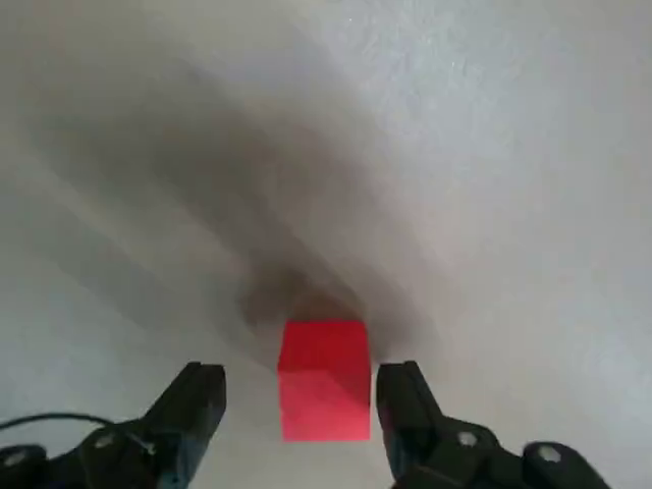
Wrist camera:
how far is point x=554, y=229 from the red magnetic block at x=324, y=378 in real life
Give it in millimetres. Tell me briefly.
approx 111 mm
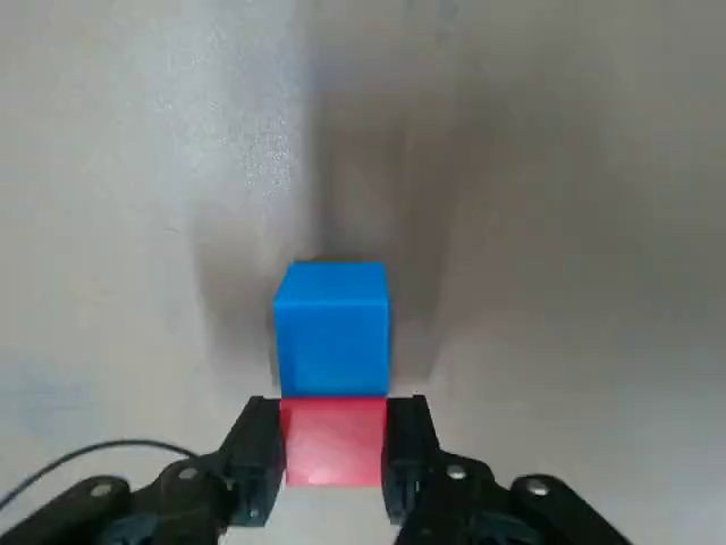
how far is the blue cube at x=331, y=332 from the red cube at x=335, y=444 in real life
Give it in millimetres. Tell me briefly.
approx 34 mm
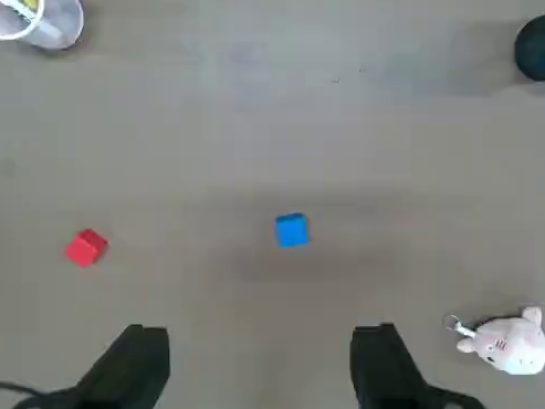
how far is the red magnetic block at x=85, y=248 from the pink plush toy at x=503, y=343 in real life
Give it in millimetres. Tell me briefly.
approx 573 mm
